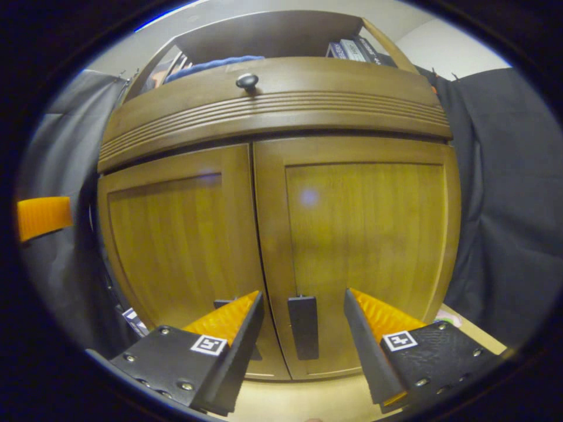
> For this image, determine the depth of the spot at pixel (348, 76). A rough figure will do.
17 centimeters
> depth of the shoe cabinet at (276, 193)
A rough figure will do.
18 centimeters
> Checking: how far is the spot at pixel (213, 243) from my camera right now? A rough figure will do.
19 centimeters
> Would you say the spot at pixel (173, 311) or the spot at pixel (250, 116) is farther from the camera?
the spot at pixel (173, 311)
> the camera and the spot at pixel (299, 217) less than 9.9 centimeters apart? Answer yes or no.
no
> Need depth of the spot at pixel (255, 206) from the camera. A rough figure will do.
19 centimeters
